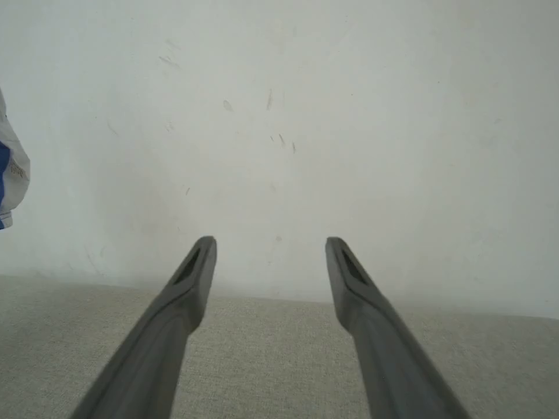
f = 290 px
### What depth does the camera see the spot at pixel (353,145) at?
16.0 in

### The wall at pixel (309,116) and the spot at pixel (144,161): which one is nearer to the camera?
the wall at pixel (309,116)

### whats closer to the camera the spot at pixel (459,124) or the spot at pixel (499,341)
the spot at pixel (499,341)

